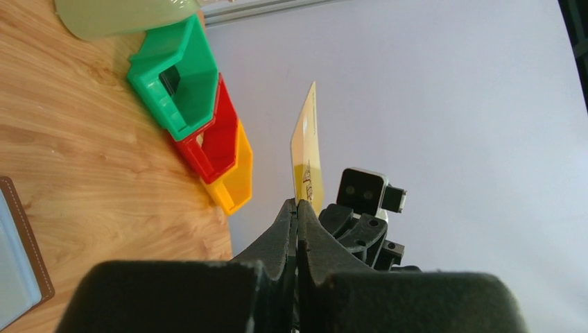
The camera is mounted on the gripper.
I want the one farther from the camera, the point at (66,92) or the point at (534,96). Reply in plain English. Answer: I'd go with the point at (534,96).
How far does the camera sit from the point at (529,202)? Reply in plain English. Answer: About 71.8 cm.
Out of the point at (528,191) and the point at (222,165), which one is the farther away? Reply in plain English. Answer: Probably the point at (528,191).
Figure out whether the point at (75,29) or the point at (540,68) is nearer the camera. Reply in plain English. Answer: The point at (75,29) is nearer the lens.
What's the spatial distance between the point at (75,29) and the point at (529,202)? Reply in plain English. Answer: Estimated: 92.0 cm.
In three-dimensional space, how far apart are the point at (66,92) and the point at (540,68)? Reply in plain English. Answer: approx 96.5 cm
